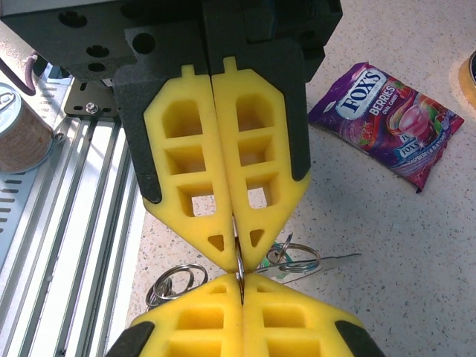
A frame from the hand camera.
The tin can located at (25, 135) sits twenty-nine centimetres from the camera.
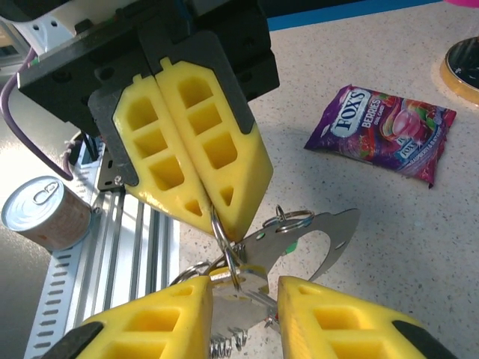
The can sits thirty-three centimetres from the camera.
